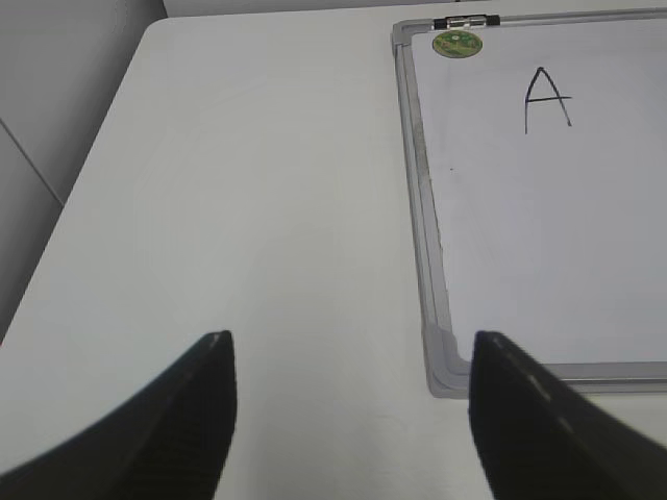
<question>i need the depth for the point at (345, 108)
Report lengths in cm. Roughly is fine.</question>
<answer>55 centimetres.</answer>
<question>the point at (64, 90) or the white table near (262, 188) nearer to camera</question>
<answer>The white table near (262, 188).</answer>
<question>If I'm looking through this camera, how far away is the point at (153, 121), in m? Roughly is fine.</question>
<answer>0.55 metres.</answer>
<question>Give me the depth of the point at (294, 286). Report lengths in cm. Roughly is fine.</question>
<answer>41 centimetres.</answer>
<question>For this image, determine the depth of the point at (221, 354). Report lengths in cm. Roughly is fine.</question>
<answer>11 centimetres.</answer>
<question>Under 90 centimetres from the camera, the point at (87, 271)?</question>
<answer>Yep.</answer>
